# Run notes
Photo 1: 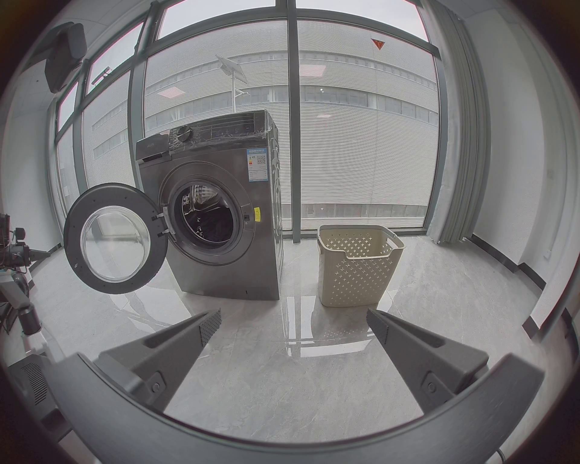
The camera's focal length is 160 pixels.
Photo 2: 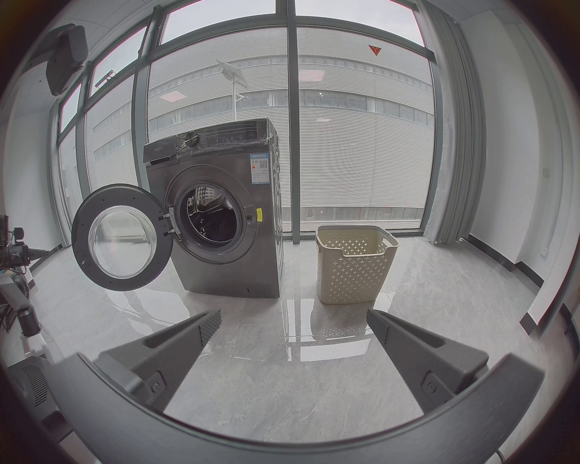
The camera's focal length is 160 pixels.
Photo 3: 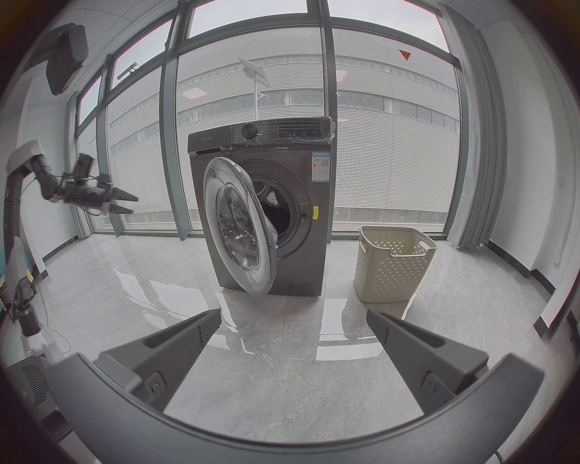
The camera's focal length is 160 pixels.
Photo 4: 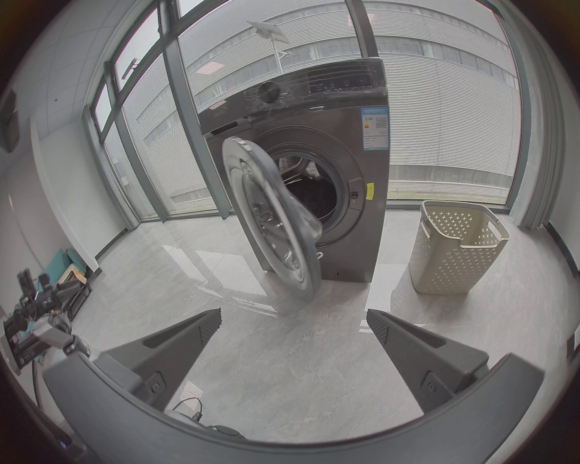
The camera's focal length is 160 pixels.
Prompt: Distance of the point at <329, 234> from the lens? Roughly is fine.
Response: Looks like 23 inches.

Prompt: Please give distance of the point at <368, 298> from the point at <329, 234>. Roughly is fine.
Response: It comes to 14 inches.

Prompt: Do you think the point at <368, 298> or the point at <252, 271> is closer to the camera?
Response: The point at <368, 298>, I think.

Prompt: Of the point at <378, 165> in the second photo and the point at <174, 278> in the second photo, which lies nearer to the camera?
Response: The point at <174, 278> in the second photo is in front.

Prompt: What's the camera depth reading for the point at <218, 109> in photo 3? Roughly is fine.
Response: Estimated at 42 inches.

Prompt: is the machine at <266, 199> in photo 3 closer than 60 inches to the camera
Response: yep

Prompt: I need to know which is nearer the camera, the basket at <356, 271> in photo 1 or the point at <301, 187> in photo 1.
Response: I'd say the basket at <356, 271> in photo 1.

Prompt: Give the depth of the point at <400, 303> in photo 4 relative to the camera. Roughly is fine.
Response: Approximately 22 inches.

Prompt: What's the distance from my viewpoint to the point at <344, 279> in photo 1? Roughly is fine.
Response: 25 inches from the camera.

